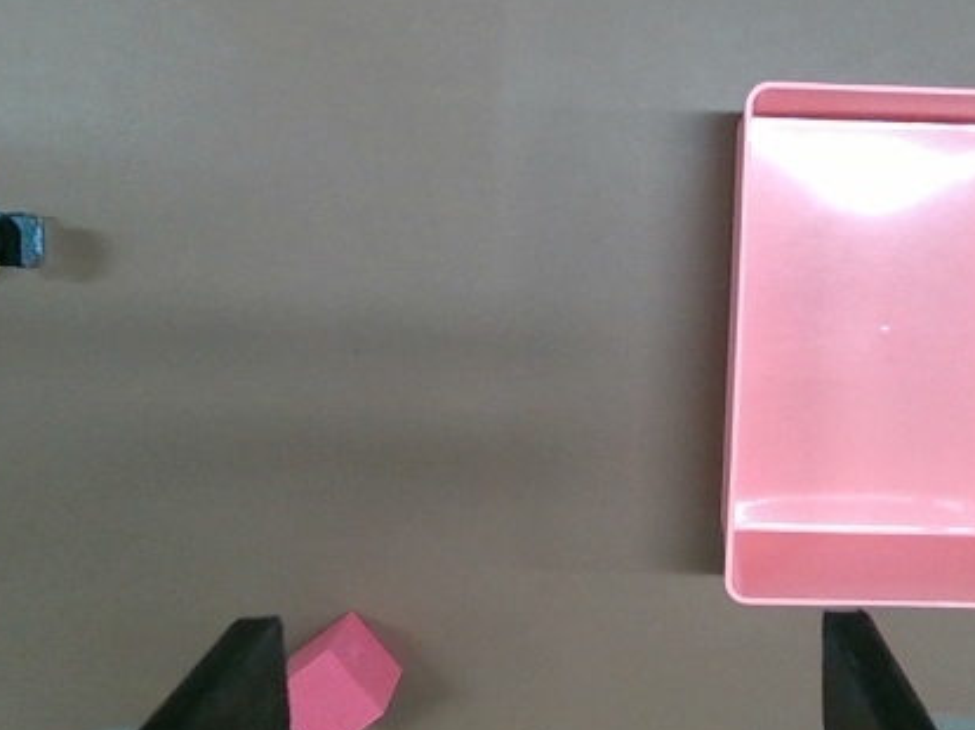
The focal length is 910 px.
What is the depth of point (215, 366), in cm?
65.3
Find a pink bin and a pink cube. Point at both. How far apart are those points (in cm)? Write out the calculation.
Pink bin: pixel (931, 290), depth ≈ 65.0 cm
Pink cube: pixel (340, 674), depth ≈ 60.8 cm
Gap in the image plane ≈ 48.4 cm
Depth gap = 65.0 - 60.8 = 4.2 cm
Straight-line distance = √(gap in the image plane² + depth gap²) = √(48.4² + 4.2²) = 48.6 cm
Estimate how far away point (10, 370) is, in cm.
65.2
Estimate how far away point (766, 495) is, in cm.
66.7
